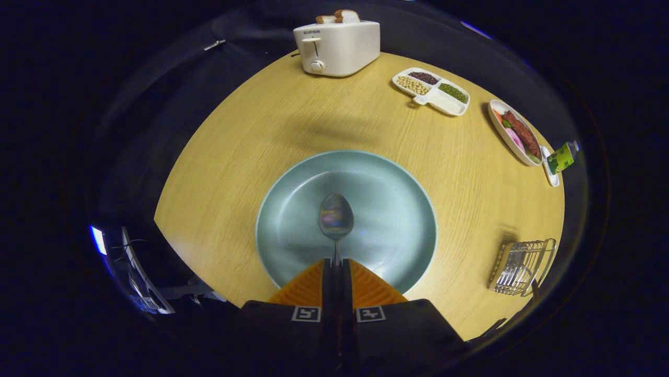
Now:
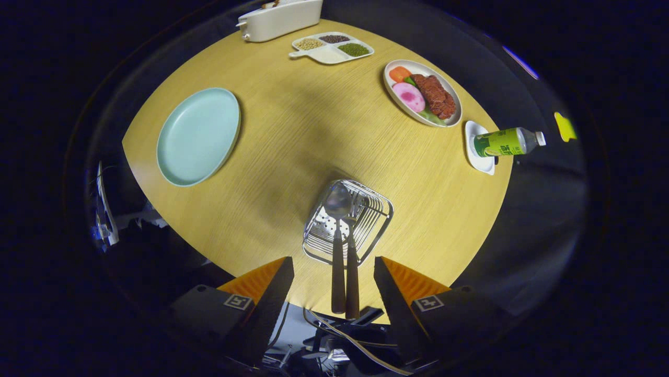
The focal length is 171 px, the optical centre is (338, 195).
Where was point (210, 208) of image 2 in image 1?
hidden
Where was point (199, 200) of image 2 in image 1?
hidden
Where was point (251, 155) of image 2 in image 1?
[449, 245]
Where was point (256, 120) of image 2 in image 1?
[436, 198]
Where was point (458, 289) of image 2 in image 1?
on the gripper
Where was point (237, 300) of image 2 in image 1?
on the gripper
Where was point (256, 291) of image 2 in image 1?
on the gripper
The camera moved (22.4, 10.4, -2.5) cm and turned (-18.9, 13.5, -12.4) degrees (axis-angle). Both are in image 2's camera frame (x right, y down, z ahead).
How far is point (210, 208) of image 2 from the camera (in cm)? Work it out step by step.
In image 1: hidden, so can't triangulate
Depth by eye ≈ 23.4 cm
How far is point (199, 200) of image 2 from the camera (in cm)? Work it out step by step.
In image 1: hidden, so can't triangulate
Depth by eye ≈ 22.9 cm
